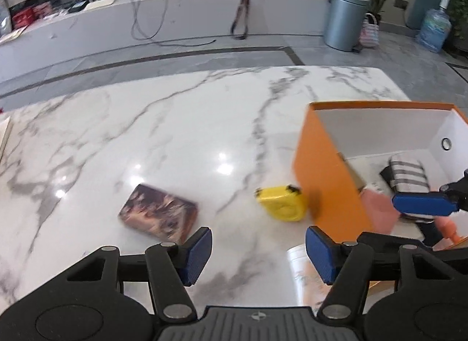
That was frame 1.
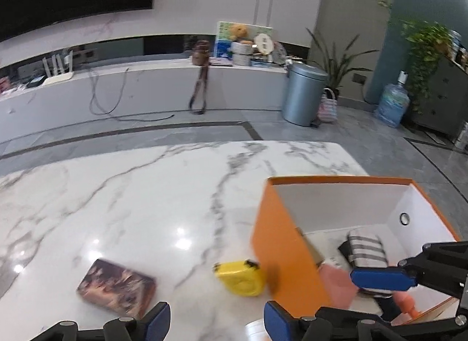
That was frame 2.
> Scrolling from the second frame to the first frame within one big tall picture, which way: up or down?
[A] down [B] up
A
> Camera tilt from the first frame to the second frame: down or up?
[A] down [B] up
B
